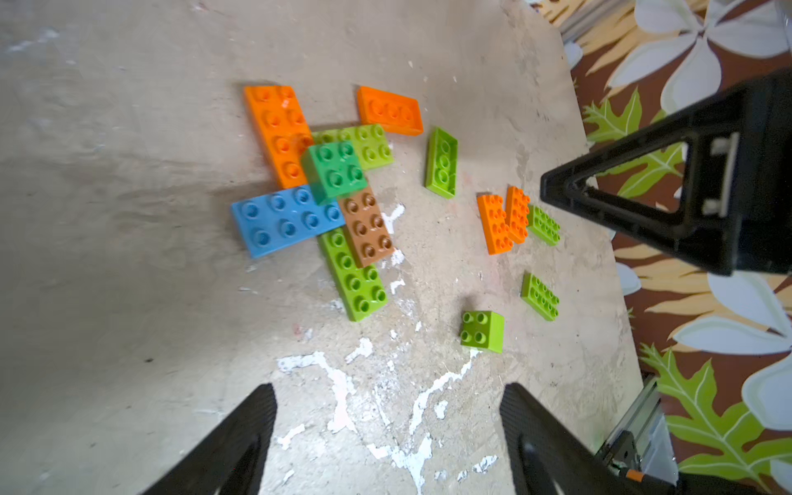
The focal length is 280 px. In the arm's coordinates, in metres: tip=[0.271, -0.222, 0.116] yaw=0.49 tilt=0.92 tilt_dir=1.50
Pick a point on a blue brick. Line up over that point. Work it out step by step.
Blue brick: at (279, 219)
Where the gripper would land: (298, 365)
Offset right in the picture ≈ -0.026 m
Offset up in the picture ≈ 0.082 m
Picture right, in the arm's axes = (cos(yaw), sin(yaw)) = (cos(0.49), sin(0.49)) = (0.882, 0.471)
Picture up, in the arm's axes = (-sin(yaw), cos(yaw)) = (-0.471, 0.882)
Move = offset right × picture right + offset up × picture up = -0.026 × (0.882, 0.471) + 0.082 × (-0.471, 0.882) = (-0.062, 0.060) m
Goal = tip + move = (0.271, -0.222) + (-0.062, 0.060) = (0.209, -0.162) m
Distance to move = √((-0.062)² + 0.060²) = 0.086 m
Lined up before the move (within 0.02 m)? 0.086 ≥ 0.02, so no
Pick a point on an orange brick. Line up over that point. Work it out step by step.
Orange brick: at (392, 110)
Where the gripper would land: (298, 365)
Offset right in the picture ≈ 0.064 m
Offset up in the picture ≈ 0.201 m
Picture right, in the arm's axes = (cos(yaw), sin(yaw)) = (cos(0.49), sin(0.49)) = (0.882, 0.471)
Picture up, in the arm's axes = (-sin(yaw), cos(yaw)) = (-0.471, 0.882)
Move = offset right × picture right + offset up × picture up = 0.064 × (0.882, 0.471) + 0.201 × (-0.471, 0.882) = (-0.038, 0.207) m
Goal = tip + move = (0.271, -0.222) + (-0.038, 0.207) = (0.233, -0.015) m
Distance to move = √((-0.038)² + 0.207²) = 0.210 m
Lined up before the move (within 0.02 m)? 0.210 ≥ 0.02, so no
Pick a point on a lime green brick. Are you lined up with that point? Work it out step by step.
Lime green brick: at (482, 324)
Where the gripper would land: (298, 365)
Offset right in the picture ≈ 0.157 m
Offset up in the picture ≈ 0.024 m
Picture right, in the arm's axes = (cos(yaw), sin(yaw)) = (cos(0.49), sin(0.49)) = (0.882, 0.471)
Picture up, in the arm's axes = (-sin(yaw), cos(yaw)) = (-0.471, 0.882)
Move = offset right × picture right + offset up × picture up = 0.157 × (0.882, 0.471) + 0.024 × (-0.471, 0.882) = (0.127, 0.095) m
Goal = tip + move = (0.271, -0.222) + (0.127, 0.095) = (0.398, -0.127) m
Distance to move = √(0.127² + 0.095²) = 0.159 m
Lined up (within 0.02 m)? 0.159 ≥ 0.02, so no
